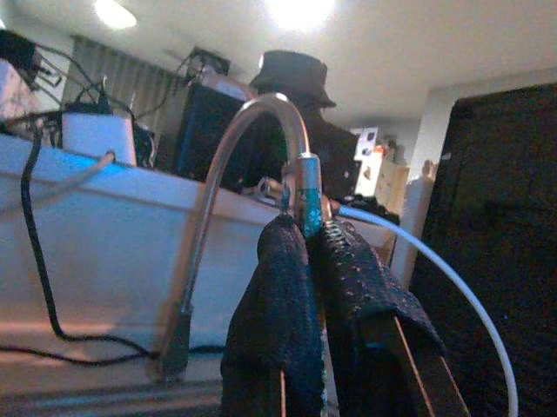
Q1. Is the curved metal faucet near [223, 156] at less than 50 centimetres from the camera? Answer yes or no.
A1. Yes.

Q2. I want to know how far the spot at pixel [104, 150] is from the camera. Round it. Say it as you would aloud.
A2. Thirty-six centimetres.

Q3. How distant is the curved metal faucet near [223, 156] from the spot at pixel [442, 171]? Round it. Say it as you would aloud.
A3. Thirty-one centimetres.

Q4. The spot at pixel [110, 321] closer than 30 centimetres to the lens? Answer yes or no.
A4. No.

